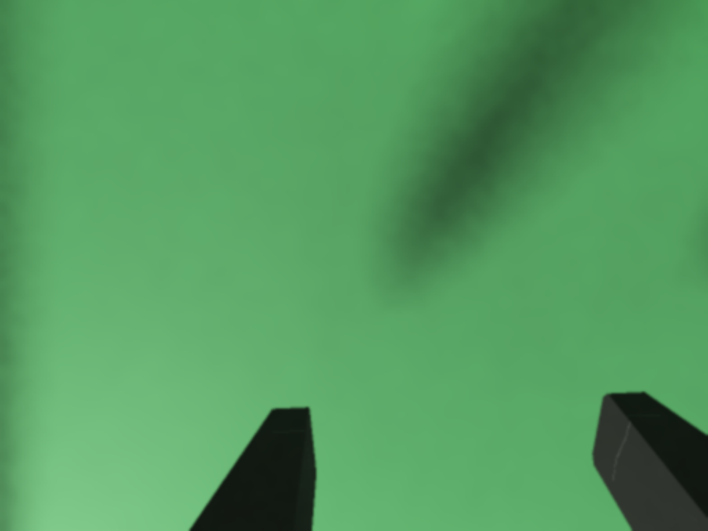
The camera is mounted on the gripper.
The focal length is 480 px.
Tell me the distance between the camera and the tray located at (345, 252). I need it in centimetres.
About 9 cm
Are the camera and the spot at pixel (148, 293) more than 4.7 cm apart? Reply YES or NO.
YES
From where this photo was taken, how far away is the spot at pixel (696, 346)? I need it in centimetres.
About 10 cm
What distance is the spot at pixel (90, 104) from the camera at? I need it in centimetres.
About 8 cm
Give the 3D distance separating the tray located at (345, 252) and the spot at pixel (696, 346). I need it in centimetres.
About 8 cm
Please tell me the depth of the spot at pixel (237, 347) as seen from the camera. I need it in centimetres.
About 10 cm
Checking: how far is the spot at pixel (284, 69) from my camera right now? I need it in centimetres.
About 8 cm
